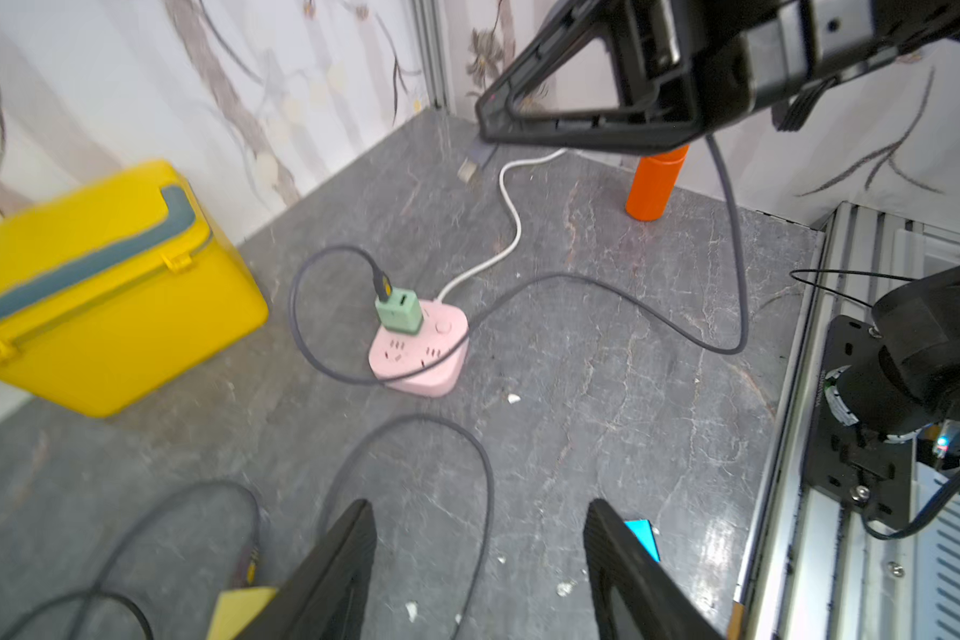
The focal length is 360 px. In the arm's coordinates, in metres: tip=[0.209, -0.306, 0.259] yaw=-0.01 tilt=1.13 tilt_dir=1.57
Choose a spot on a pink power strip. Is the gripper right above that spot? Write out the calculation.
Pink power strip: pixel (423, 358)
Going straight down, the gripper lands at: (486, 582)
Error right in the image ≈ -0.060 m
Error up in the image ≈ 0.180 m
Image right, in the arm's axes = (cos(yaw), sin(yaw)) = (cos(-0.01), sin(-0.01)) = (1.000, -0.010)
Image up, in the arm's axes = (-sin(yaw), cos(yaw)) = (0.010, 1.000)
Move = error right · image right + error up · image up = -0.060 · (1.000, -0.010) + 0.180 · (0.010, 1.000) = (-0.058, 0.181) m
Goal = tip + move = (0.209, -0.306) + (-0.058, 0.181) = (0.151, -0.125) m
Length of the move = √((-0.058)² + 0.181²) = 0.190 m
Lined up (within 0.02 m)? 0.190 ≥ 0.02, so no
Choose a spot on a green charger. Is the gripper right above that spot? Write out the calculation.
Green charger: pixel (401, 311)
Going straight down, the gripper lands at: (486, 582)
Error right in the image ≈ -0.080 m
Error up in the image ≈ 0.211 m
Image right, in the arm's axes = (cos(yaw), sin(yaw)) = (cos(-0.01), sin(-0.01)) = (1.000, -0.010)
Image up, in the arm's axes = (-sin(yaw), cos(yaw)) = (0.010, 1.000)
Move = error right · image right + error up · image up = -0.080 · (1.000, -0.010) + 0.211 · (0.010, 1.000) = (-0.078, 0.212) m
Goal = tip + move = (0.209, -0.306) + (-0.078, 0.212) = (0.131, -0.094) m
Length of the move = √((-0.078)² + 0.212²) = 0.226 m
Lined up (within 0.02 m)? 0.226 ≥ 0.02, so no
